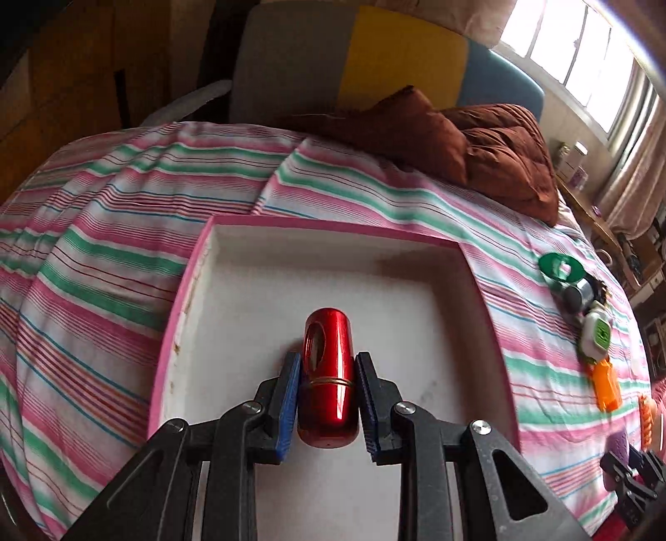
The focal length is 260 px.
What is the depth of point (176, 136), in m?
0.276
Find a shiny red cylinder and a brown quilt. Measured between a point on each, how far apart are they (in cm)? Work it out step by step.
Shiny red cylinder: at (327, 393), depth ~ 9.1 cm
Brown quilt: at (491, 151), depth ~ 30.3 cm
Offset in the image plane ~ 37.2 cm
Depth offset = 30.3 - 9.1 = 21.2 cm
Distance = sqrt(offset in the image plane**2 + depth offset**2) = sqrt(37.2**2 + 21.2**2) = 42.8 cm
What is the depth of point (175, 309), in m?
0.114
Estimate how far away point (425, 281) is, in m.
0.187
